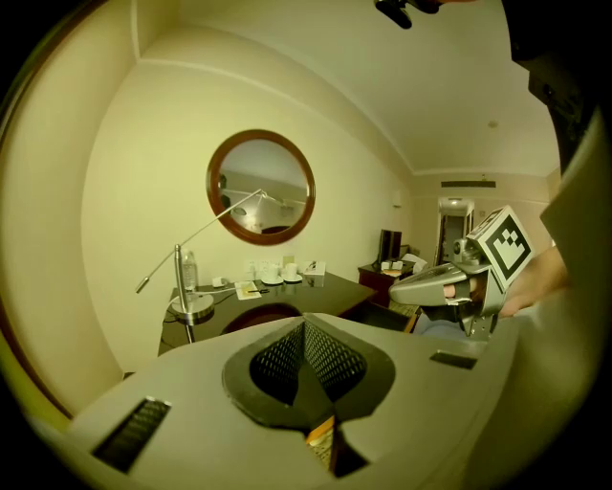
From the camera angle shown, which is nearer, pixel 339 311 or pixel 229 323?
pixel 229 323

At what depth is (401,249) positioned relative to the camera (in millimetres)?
2666

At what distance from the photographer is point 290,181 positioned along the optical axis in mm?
1026

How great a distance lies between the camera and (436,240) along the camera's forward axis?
291.6 cm

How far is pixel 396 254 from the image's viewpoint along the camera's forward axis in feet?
6.694

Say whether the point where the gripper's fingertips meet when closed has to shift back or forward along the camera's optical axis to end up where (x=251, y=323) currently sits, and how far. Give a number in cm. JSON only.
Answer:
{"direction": "forward", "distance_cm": 38.8}

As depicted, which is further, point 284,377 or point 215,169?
point 215,169

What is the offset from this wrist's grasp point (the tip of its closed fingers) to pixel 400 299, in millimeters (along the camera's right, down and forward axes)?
(125, 23, 60)

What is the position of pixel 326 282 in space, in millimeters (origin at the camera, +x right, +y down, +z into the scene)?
(164, 282, 1006)

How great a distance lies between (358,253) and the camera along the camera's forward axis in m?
1.675

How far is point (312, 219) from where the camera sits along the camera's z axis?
1.195 metres

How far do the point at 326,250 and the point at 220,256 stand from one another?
896mm

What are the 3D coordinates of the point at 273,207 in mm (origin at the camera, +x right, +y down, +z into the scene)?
(-207, -253, 975)

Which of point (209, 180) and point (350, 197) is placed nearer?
point (209, 180)

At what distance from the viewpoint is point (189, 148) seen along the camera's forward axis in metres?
0.601

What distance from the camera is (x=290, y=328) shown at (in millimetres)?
85

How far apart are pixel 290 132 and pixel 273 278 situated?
1114mm

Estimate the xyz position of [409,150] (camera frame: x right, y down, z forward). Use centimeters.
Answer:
(223.4, -195.8, 232.0)

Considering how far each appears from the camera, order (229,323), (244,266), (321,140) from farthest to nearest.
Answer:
(321,140) > (244,266) > (229,323)

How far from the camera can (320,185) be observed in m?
1.216

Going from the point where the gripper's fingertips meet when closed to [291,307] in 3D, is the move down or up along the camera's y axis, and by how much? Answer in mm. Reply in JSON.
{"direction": "down", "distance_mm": 253}

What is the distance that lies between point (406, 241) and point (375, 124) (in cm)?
257.3

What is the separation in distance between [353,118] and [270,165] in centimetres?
141.6

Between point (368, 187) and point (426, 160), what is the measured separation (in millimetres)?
2447

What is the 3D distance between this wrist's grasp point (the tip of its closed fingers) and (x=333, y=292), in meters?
0.798

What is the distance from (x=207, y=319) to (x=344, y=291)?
75.2 centimetres

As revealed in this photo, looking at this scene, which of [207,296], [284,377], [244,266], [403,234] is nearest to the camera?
[284,377]
